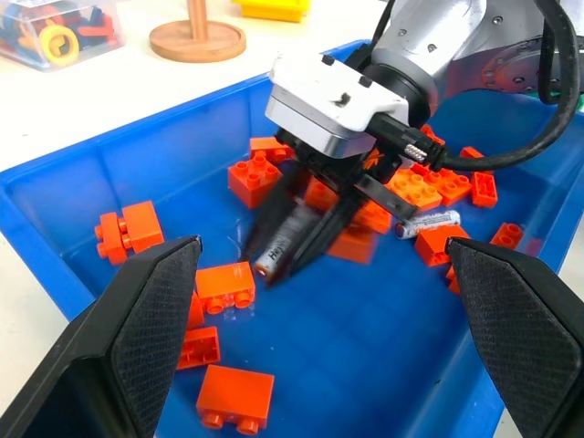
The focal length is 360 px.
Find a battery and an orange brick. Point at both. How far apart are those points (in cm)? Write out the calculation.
Battery: pixel (406, 230), depth ≈ 23.6 cm
Orange brick: pixel (252, 178), depth ≈ 25.6 cm
Gap in the image plane ≈ 11.0 cm
Depth gap = 25.6 − 23.6 = 2.0 cm
Total distance = √(gap in the image plane² + depth gap²) = √(11.0² + 2.0²) = 11.2 cm
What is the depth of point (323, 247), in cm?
21.5
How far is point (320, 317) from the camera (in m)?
0.205
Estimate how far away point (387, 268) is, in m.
0.230
